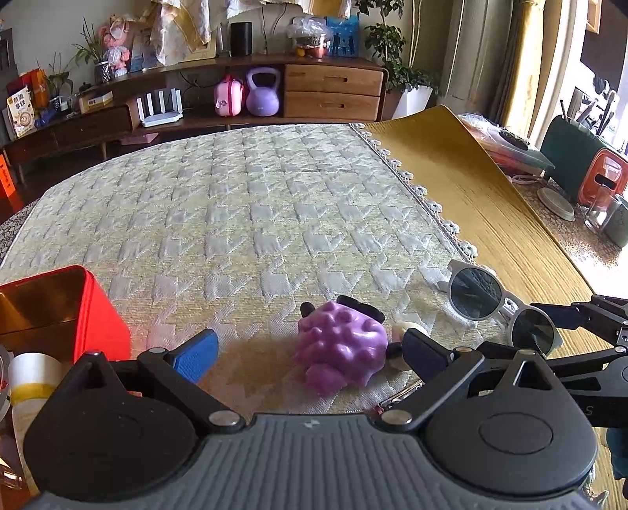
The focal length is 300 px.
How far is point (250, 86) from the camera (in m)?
1.295
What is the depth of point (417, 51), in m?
1.267
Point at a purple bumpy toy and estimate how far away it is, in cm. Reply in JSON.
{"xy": [341, 347], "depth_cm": 13.9}
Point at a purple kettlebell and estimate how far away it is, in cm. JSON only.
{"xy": [262, 101], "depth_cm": 131.6}
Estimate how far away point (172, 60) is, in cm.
122.7
